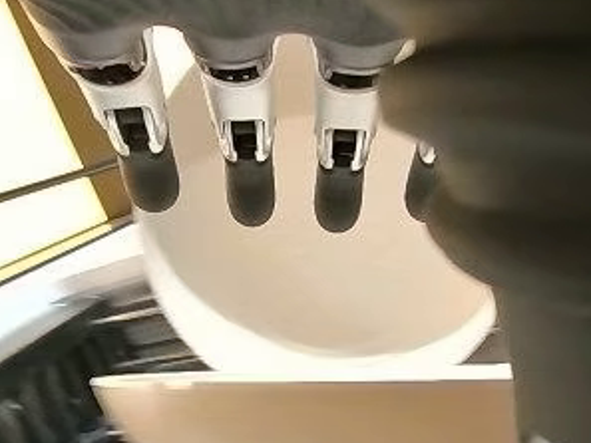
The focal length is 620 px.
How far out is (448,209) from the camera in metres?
0.066

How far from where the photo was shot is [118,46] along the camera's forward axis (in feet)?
0.342

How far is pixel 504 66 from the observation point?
0.183ft

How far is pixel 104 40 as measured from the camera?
101 mm

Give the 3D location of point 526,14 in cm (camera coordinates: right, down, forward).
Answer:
(1.8, -1.6, 5.4)

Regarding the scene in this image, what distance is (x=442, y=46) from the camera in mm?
60

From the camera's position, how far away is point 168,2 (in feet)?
0.287

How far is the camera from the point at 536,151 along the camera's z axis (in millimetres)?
56

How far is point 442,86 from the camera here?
60mm

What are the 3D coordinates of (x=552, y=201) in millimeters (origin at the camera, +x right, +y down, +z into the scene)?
(23, -2, 57)

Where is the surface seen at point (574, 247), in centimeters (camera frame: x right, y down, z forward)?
(2.5, 0.2, 5.6)

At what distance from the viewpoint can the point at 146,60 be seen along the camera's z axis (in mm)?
129
